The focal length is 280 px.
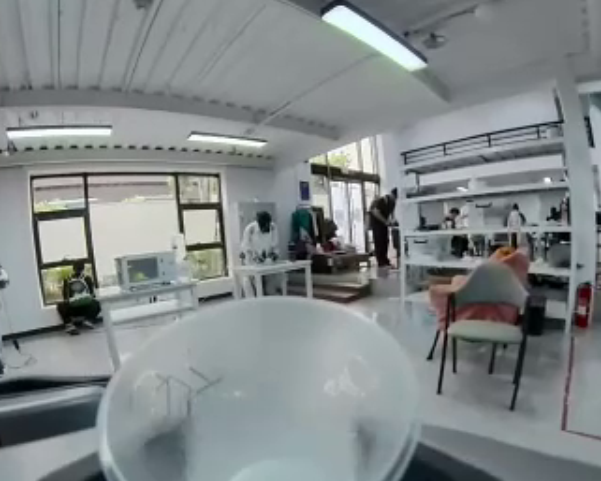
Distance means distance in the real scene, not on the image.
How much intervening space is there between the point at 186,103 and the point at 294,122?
1694 millimetres

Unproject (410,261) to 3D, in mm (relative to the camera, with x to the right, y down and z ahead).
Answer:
(1411, 242, 3533)

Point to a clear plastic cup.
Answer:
[259, 418]

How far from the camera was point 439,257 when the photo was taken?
11.306 ft

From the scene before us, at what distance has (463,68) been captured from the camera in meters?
2.969

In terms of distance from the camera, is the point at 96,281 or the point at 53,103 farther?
the point at 96,281

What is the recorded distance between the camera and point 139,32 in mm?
1941

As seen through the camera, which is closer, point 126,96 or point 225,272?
point 126,96

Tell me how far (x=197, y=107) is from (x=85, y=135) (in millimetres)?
1944

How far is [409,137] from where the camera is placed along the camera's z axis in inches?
361.53

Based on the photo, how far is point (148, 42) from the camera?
6.868ft

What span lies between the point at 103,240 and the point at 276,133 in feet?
11.785

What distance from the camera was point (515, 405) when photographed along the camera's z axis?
134.2cm

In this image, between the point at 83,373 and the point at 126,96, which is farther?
the point at 126,96

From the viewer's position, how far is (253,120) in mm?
3849

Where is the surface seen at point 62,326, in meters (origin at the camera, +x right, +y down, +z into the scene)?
(-3.956, 1.345, 3.598)

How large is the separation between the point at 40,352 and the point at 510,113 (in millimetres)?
11184

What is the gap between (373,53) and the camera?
273.7 cm
